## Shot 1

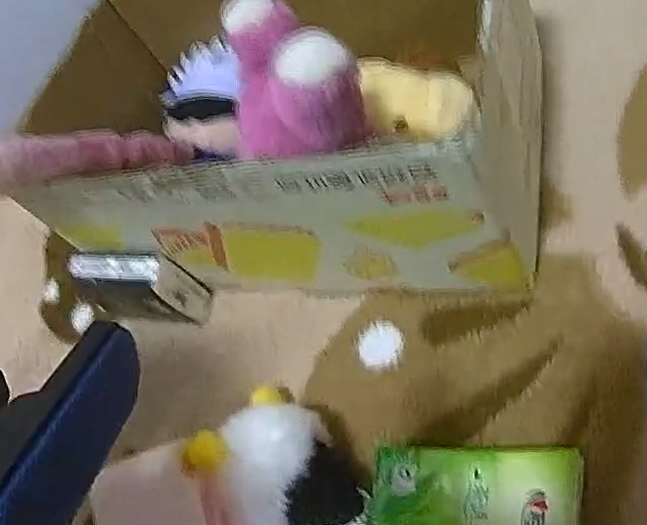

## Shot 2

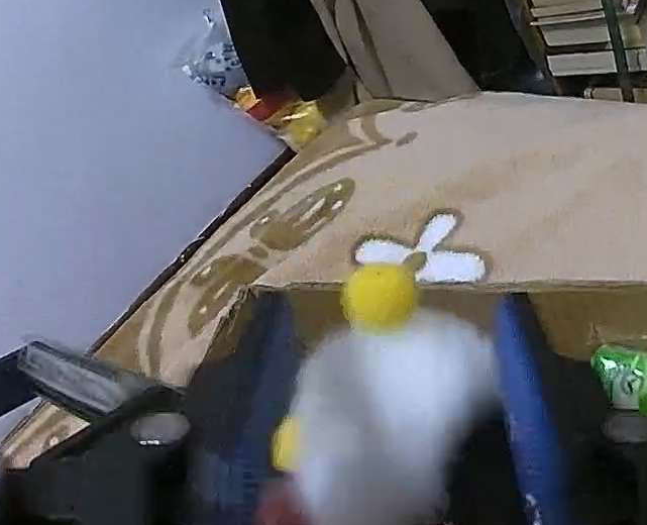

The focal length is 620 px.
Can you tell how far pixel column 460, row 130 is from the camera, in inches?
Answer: 20.4 inches
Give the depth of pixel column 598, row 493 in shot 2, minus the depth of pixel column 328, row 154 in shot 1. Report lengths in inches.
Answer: -5.0 inches
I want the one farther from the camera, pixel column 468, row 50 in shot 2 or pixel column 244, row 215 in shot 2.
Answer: pixel column 468, row 50 in shot 2
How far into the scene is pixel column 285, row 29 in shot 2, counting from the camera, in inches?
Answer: 42.6 inches
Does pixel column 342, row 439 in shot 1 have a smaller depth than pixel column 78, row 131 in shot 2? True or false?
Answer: true
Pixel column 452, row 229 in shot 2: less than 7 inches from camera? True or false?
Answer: false
